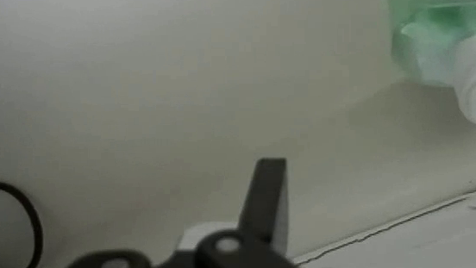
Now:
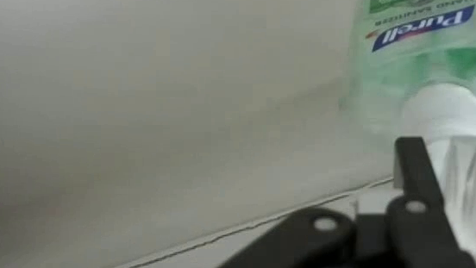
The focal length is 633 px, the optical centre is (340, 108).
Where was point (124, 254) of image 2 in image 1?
out of view
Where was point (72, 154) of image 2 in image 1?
[145, 171]
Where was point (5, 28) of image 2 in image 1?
[70, 46]
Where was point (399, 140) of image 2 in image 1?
moved
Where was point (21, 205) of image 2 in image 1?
[95, 228]
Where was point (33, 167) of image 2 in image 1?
[105, 188]
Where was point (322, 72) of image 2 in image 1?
hidden
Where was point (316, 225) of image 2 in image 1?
on the gripper
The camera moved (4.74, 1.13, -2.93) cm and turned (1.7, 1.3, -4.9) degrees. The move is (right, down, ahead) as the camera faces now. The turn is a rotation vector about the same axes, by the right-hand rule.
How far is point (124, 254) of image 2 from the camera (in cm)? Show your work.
Same point in image 1: out of view, so can't triangulate
Depth by eye ≈ 40.5 cm
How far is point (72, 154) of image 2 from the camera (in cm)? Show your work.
Same point in image 1: (145, 171)
Lens distortion: small
Without the rotation = (145, 171) rotated by (-1.7, -1.3, 4.9) degrees = (123, 173)
Shift in x = 123 - 72 = 51 px
Pixels from centre = 123 - 340 = -217 px
Depth = (focal length · move right - pixels from centre · move ahead) / shift = (633 · 4.74 - (-217) · (-2.93)) / 51 = (3000.42 - 635.81) / 51 = 2364.61 / 51 = 46.4 cm
